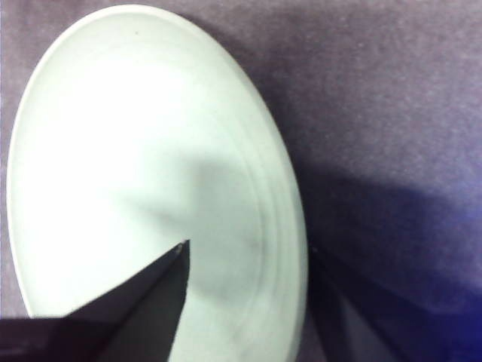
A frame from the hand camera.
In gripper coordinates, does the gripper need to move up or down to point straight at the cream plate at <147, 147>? up
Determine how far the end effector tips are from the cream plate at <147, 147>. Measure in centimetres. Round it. 8 centimetres
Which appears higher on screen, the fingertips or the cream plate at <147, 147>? the cream plate at <147, 147>
